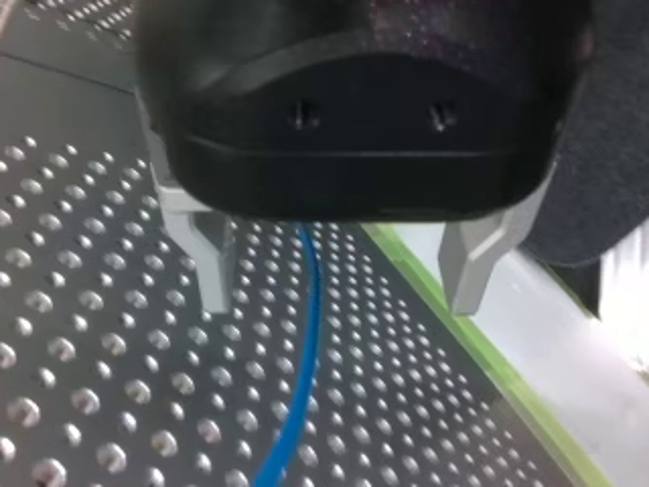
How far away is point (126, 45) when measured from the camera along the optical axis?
0.420 m

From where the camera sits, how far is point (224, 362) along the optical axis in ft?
0.803

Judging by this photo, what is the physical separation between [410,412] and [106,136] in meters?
0.209

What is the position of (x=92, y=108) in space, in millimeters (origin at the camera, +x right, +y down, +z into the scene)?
(-123, -71, 324)

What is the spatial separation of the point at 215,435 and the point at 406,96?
16.7 cm

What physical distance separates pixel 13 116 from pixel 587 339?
1.982 ft

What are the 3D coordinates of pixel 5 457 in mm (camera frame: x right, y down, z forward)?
(-85, 57, 159)

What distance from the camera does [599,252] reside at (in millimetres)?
714

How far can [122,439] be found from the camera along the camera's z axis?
7.36 inches

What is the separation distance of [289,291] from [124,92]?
0.519 feet

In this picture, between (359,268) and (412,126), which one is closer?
(412,126)

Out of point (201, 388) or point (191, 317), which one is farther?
point (191, 317)

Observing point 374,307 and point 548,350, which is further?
point 548,350

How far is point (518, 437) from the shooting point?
0.374 m

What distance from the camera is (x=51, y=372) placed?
0.616 feet

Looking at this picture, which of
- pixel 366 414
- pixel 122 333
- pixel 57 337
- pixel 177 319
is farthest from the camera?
pixel 366 414

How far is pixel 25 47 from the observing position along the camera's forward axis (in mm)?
324

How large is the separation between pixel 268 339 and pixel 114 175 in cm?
10.7

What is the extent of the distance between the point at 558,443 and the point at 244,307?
0.250m

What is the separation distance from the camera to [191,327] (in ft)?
0.812

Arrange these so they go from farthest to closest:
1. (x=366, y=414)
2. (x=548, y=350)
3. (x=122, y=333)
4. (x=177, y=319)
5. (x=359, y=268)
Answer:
(x=548, y=350)
(x=359, y=268)
(x=366, y=414)
(x=177, y=319)
(x=122, y=333)

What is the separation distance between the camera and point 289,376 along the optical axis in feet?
0.872

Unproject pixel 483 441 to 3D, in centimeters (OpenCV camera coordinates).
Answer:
(8.7, 10.8, 34.0)
